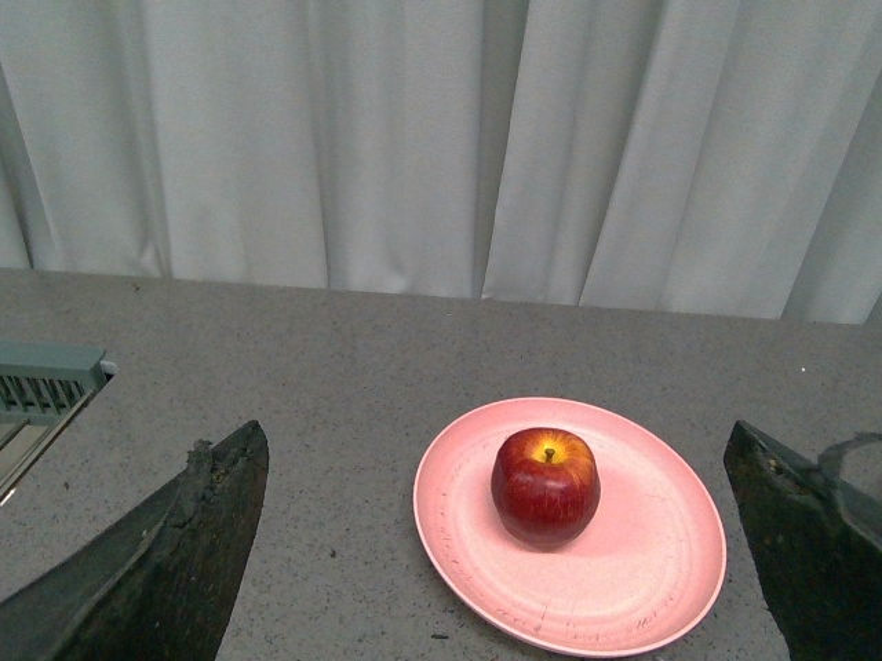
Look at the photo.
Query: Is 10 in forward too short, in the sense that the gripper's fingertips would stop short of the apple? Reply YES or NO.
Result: NO
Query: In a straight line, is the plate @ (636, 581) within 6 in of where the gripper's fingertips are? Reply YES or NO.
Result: NO
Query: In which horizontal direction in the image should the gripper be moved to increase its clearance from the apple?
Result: Left
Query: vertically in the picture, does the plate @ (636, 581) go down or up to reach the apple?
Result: Up
